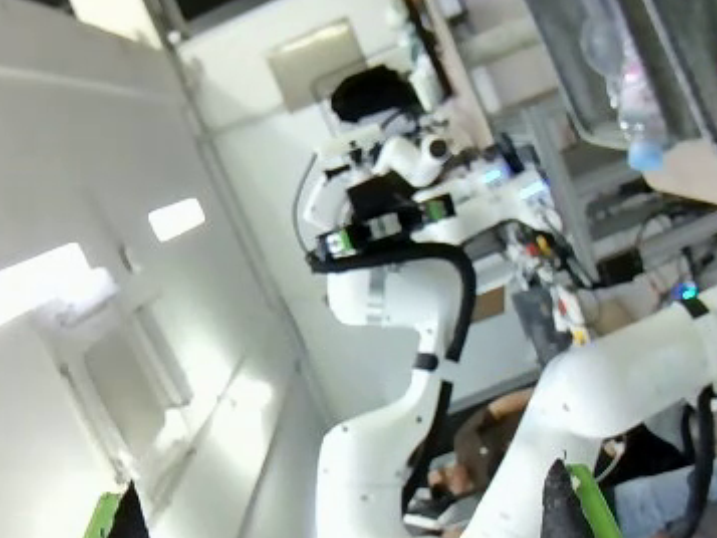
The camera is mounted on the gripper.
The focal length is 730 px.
Operator: What's the distance from my viewpoint to the surface at <330, 113>?
[A] 10.96 meters
[B] 19.53 meters
[C] 6.15 meters
Robot: C
Operator: Estimate depth: the surface at <149, 159>.
[A] 4.86 meters
[B] 9.68 meters
Robot: A
Operator: Quick one: how much further out is the surface at <260, 400> than the surface at <523, 296>?
[A] 1.87 meters
[B] 1.01 meters
[C] 3.48 meters
[D] 6.46 meters
Robot: A
Operator: Camera distance of the surface at <555, 61>?
[A] 0.86 meters
[B] 0.55 meters
Robot: A
Operator: What's the depth of the surface at <559, 292> in this frame?
[A] 1.59 meters
[B] 2.44 meters
[C] 3.73 meters
Robot: B
Operator: Checking: how far is the surface at <426, 81> from my camera right now?
[A] 2.51 meters
[B] 5.03 meters
Robot: A
